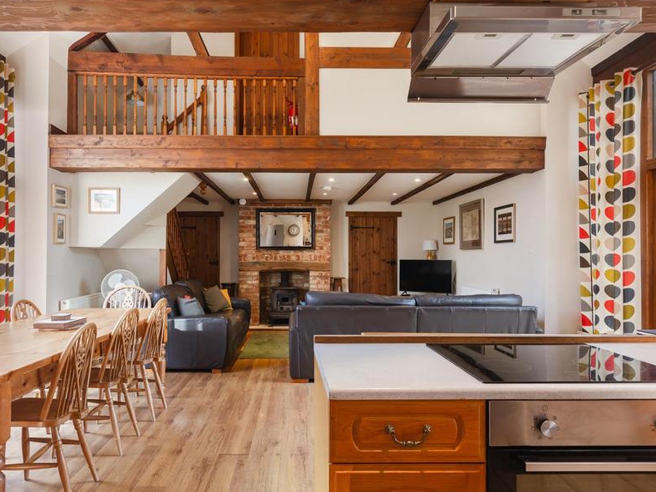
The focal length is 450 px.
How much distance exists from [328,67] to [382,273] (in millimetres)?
4829

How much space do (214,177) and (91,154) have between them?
68.7 inches

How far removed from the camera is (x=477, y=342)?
1916 millimetres

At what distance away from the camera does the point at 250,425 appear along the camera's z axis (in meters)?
3.28

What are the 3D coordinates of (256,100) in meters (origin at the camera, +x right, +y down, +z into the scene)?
(-0.94, -1.90, 5.88)

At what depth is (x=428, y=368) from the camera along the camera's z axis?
1485mm

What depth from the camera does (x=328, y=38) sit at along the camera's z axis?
532 centimetres

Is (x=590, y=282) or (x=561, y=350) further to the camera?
(x=590, y=282)

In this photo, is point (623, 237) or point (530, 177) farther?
point (530, 177)

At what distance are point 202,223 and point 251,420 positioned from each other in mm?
6172

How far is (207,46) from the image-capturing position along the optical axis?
6.68 metres

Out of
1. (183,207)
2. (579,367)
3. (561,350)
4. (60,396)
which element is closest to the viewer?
(579,367)

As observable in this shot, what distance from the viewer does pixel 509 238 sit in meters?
5.91

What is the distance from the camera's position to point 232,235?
9.02m

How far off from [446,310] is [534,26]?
3.10 meters

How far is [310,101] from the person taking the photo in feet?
16.3

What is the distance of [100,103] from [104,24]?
455 centimetres

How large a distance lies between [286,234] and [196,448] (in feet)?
18.7

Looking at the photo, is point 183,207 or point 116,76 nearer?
point 116,76

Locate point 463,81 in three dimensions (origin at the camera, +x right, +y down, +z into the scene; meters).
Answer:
(0.56, -0.69, 1.95)

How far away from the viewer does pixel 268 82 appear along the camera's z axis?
17.5 feet

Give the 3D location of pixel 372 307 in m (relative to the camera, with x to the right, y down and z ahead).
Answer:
(0.41, 0.58, 4.31)

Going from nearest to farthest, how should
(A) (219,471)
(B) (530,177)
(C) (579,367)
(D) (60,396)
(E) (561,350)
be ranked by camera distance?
(C) (579,367) → (E) (561,350) → (D) (60,396) → (A) (219,471) → (B) (530,177)
